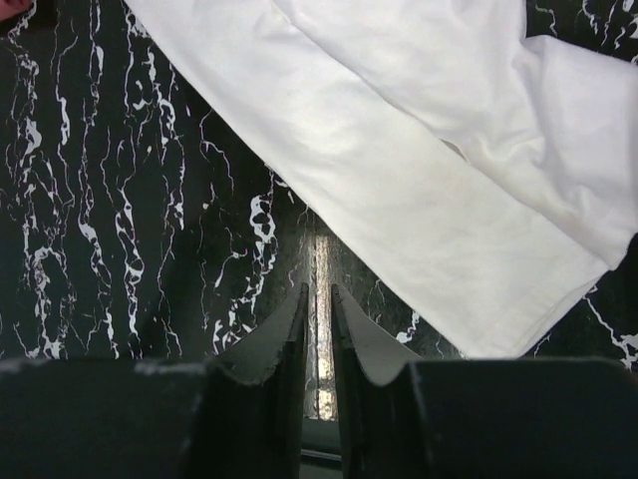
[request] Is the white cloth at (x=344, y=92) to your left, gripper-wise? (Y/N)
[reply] N.
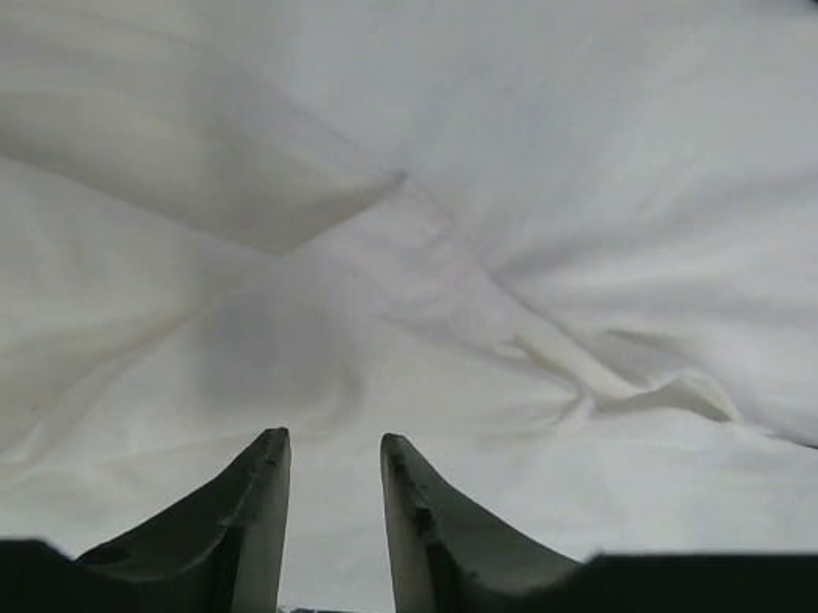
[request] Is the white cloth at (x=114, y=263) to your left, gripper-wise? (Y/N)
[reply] Y.
